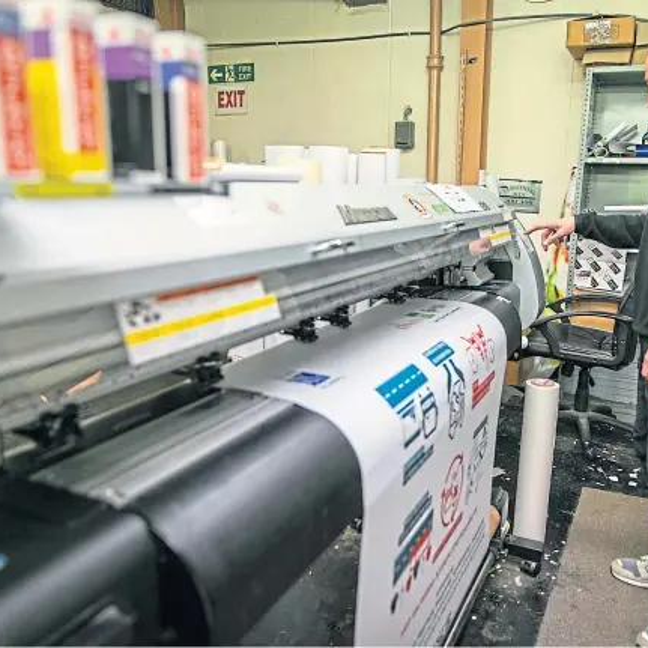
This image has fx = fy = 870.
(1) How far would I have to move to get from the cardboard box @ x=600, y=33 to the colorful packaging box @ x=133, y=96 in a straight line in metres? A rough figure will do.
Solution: The cardboard box @ x=600, y=33 and the colorful packaging box @ x=133, y=96 sit about 3.0 m from each other.
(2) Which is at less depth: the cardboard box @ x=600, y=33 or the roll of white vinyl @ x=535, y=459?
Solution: In the comparison between the cardboard box @ x=600, y=33 and the roll of white vinyl @ x=535, y=459, the closer to the camera is the roll of white vinyl.
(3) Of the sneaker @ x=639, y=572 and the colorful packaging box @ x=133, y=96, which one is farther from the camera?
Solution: Of the colorful packaging box @ x=133, y=96 and the sneaker @ x=639, y=572, the more distant from the viewpoint is the sneaker.
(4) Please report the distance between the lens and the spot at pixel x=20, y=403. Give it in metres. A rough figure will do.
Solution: From the lens, the spot at pixel x=20, y=403 is about 1.5 m away.
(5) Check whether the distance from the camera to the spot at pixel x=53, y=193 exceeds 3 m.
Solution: nope
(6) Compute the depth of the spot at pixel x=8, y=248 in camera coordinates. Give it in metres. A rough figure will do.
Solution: Measured from the camera, the spot at pixel x=8, y=248 is 1.3 m away.
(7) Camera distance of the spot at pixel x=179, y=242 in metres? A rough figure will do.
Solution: The spot at pixel x=179, y=242 appears at a camera distance of 1.5 m.
